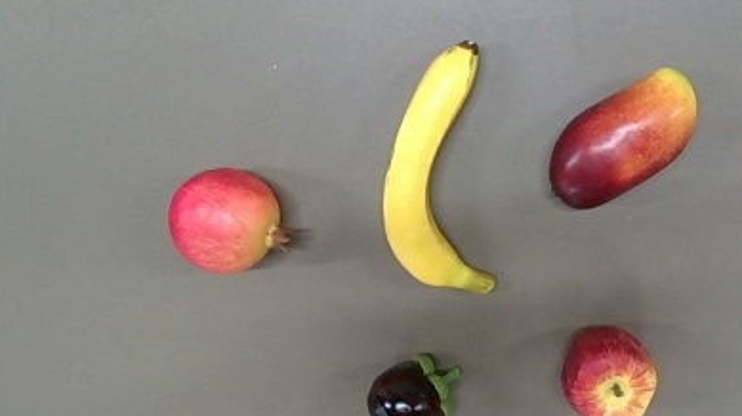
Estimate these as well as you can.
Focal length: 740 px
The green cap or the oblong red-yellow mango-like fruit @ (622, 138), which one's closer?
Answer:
The oblong red-yellow mango-like fruit.
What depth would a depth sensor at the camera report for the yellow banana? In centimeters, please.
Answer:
Approximately 54 cm.
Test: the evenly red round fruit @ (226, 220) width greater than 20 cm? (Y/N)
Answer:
N.
